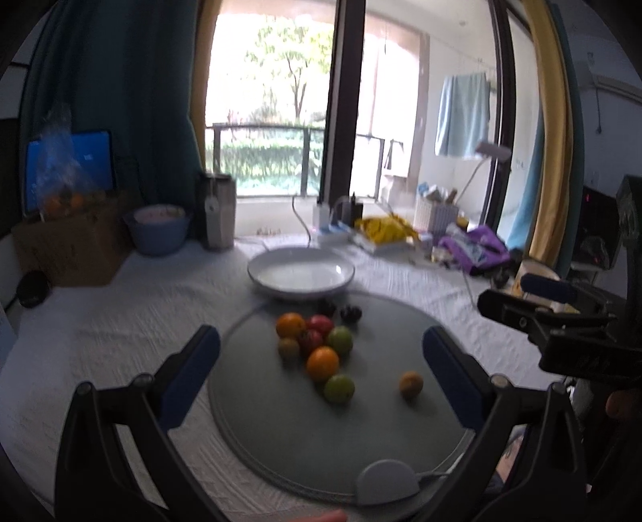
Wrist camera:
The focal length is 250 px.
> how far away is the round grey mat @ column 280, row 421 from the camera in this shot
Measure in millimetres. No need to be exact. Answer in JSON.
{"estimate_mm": 185}
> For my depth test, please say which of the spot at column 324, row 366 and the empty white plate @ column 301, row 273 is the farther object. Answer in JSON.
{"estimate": "empty white plate @ column 301, row 273"}
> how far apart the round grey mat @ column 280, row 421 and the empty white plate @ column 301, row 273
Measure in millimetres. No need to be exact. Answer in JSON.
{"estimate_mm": 276}
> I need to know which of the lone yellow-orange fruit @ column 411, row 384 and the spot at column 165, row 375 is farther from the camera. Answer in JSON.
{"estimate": "lone yellow-orange fruit @ column 411, row 384"}
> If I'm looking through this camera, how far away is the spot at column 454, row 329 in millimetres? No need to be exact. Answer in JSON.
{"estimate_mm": 315}
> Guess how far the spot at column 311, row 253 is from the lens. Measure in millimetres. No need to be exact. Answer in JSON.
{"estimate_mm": 479}
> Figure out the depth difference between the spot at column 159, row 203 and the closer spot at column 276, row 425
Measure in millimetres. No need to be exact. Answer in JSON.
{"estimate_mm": 333}
